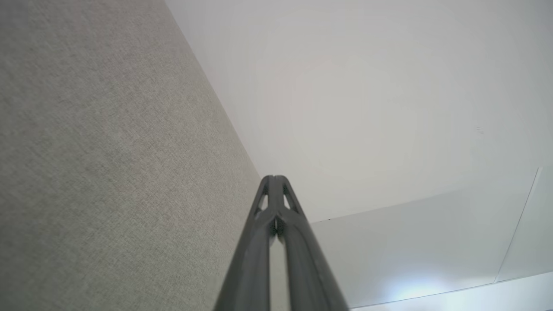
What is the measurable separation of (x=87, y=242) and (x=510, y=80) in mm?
797

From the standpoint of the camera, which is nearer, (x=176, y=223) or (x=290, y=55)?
(x=176, y=223)

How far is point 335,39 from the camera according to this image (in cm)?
49.7

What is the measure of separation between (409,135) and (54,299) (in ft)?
2.38

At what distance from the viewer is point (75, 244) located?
0.444 feet

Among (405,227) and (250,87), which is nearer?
(250,87)

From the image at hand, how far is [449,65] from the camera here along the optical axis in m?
0.48

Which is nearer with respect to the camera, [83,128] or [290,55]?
[83,128]

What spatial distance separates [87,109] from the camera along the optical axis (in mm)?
165

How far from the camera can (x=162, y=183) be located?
8.39 inches

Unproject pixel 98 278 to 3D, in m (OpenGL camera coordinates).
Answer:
(-0.124, -0.091, -0.142)

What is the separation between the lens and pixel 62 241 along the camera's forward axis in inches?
5.09

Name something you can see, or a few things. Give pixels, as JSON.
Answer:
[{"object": "wall", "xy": [410, 287]}]

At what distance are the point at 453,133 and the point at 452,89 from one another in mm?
138

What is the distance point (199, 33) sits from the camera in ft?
1.73

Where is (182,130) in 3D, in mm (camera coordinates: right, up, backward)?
(-118, 23, -269)

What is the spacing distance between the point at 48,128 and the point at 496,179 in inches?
40.16

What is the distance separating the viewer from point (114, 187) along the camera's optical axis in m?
0.17
